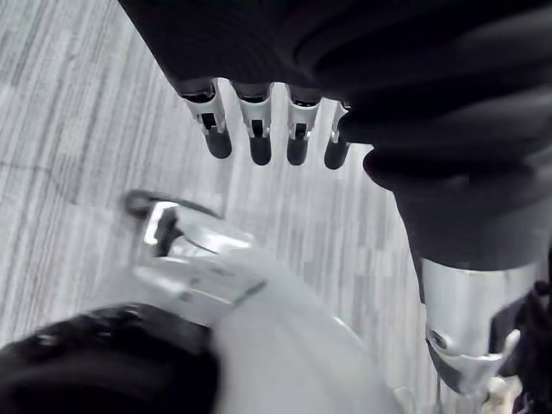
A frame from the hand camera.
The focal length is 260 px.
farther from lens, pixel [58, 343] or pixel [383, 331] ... pixel [383, 331]
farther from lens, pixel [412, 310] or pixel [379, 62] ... pixel [412, 310]
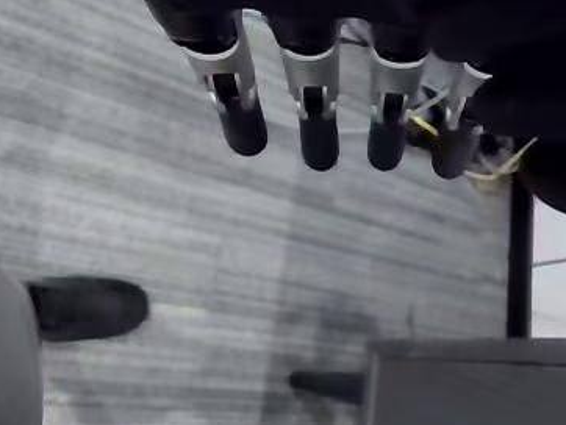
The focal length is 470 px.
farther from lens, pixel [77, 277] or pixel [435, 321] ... pixel [435, 321]
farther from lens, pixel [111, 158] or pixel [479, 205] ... pixel [479, 205]
